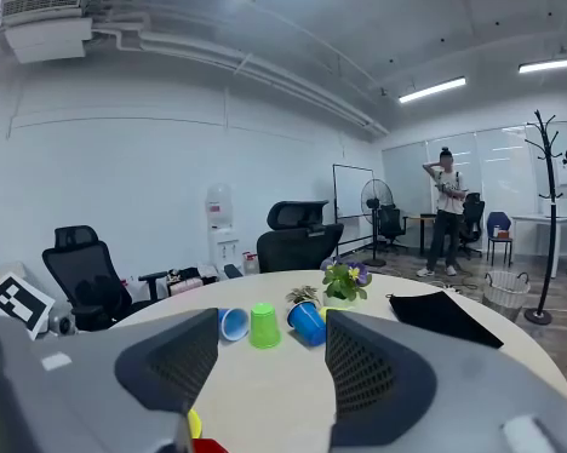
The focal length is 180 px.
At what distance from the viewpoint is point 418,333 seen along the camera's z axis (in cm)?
6.6

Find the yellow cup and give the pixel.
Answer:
(194, 425)

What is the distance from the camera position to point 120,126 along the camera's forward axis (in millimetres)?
1340

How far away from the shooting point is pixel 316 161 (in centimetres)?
308.5

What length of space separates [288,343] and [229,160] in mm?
2177

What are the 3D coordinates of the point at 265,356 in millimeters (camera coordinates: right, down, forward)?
(-32, 254, 312)

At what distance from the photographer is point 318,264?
104.9 cm

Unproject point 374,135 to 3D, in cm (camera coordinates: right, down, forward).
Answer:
(234.9, -230.7, 409.5)

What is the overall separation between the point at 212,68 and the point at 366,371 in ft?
10.071

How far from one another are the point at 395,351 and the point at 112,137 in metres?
2.379

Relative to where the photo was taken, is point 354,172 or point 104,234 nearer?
point 104,234

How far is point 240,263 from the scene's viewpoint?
1.975 m

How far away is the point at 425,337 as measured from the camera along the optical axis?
6.2 centimetres

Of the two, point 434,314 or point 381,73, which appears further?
point 381,73

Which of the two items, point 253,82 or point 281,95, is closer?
point 253,82

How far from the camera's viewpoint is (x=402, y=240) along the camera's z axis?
3.818 m

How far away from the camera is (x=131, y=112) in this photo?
139.2 centimetres

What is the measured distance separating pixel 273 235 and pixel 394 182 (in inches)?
175.67
